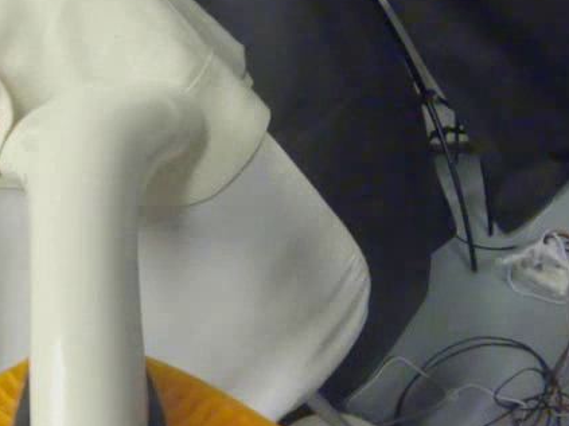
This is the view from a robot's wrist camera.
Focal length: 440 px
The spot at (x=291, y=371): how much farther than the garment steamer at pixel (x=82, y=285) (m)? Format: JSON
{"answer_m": 0.184}

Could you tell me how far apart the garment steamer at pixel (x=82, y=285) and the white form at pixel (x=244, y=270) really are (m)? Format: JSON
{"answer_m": 0.166}

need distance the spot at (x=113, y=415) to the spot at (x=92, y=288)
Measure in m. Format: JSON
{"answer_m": 0.042}

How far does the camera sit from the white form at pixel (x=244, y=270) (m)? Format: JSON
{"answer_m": 0.273}

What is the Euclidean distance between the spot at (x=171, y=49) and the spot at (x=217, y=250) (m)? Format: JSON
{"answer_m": 0.140}

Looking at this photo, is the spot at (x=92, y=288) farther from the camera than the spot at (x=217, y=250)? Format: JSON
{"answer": false}

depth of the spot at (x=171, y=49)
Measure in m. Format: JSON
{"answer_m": 0.232}

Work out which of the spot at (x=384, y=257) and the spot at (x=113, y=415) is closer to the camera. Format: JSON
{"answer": "spot at (x=113, y=415)"}

